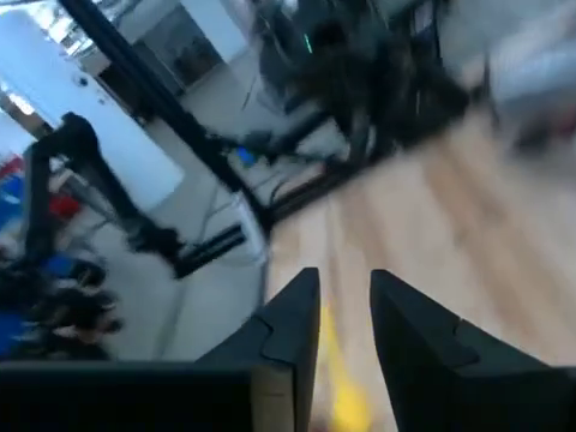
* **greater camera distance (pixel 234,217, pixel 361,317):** pixel 234,217
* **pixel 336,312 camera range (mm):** 542
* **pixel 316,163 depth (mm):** 891
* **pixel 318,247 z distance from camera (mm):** 681
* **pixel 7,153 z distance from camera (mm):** 3184
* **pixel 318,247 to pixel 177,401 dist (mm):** 650
